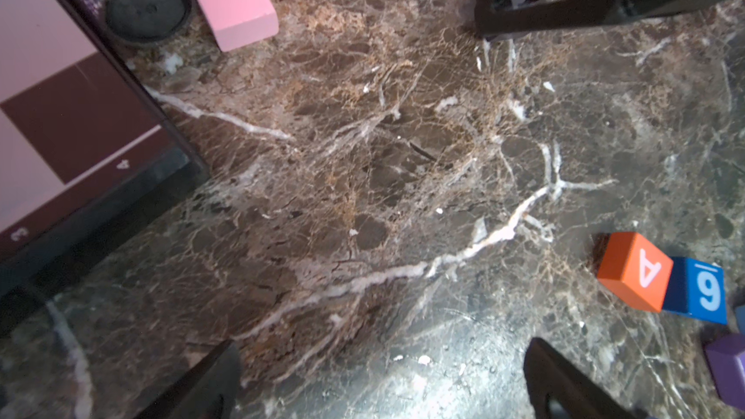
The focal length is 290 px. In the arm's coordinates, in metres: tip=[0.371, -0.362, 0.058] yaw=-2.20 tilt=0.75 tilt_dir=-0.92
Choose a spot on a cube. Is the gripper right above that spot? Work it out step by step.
Cube: pixel (635, 271)
Going straight down, the gripper lands at: (360, 330)
Gap right in the image ≈ 0.145 m
Gap up in the image ≈ 0.022 m
Image right, in the arm's axes = (cos(yaw), sin(yaw)) = (cos(-2.20), sin(-2.20)) = (-0.589, -0.808)
Image up, in the arm's axes = (-sin(yaw), cos(yaw)) = (0.808, -0.589)
Move = gap right * image right + gap up * image up = 0.145 * (-0.589, -0.808) + 0.022 * (0.808, -0.589) = (-0.068, -0.130) m
New position = tip + move = (0.371, -0.362) + (-0.068, -0.130) = (0.303, -0.492) m
Length of the move = sqrt((-0.068)^2 + (-0.130)^2) = 0.147 m
Lined up (within 0.02 m)? 0.147 >= 0.02, so no
